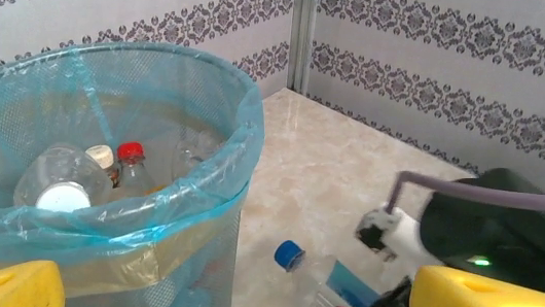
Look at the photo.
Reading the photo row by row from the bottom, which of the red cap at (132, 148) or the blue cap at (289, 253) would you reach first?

The blue cap.

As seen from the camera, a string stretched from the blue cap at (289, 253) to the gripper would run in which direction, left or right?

Left.

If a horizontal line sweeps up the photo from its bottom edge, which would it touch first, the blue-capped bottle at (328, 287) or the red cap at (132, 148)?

The blue-capped bottle.

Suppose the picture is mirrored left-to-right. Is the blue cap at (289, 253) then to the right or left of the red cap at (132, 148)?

Left.

